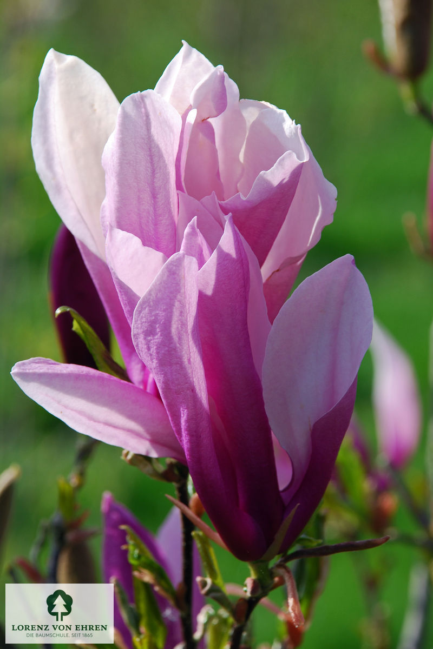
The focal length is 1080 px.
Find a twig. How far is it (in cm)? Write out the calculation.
Position in the image: (335, 549)
Edges: (282, 558), (388, 540)
Size in the image = √((388 - 282)² + (558 - 540)²) = 108 px
Physical size ≈ 2.6 cm
Distance = focal length × physical size / size in the image = 1080 × 2.6 / 108 = 26.0 cm
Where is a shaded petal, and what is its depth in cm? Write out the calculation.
Position in the image: (234, 408)
Edges: (228, 221), (244, 558)
Size in the image = √((244 - 228)² + (558 - 221)²) = 337 px
Physical size ≈ 8.0 cm
Distance = focal length × physical size / size in the image = 1080 × 8.0 / 337 = 25.6 cm
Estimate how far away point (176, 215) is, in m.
0.263
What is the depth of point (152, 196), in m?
0.260
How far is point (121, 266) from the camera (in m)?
0.255
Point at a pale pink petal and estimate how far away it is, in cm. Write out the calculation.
Position in the image: (315, 354)
Edges: (292, 490), (347, 255)
Size in the image = √((347 - 292)² + (490 - 255)²) = 241 px
Physical size ≈ 5.7 cm
Distance = focal length × physical size / size in the image = 1080 × 5.7 / 241 = 25.5 cm
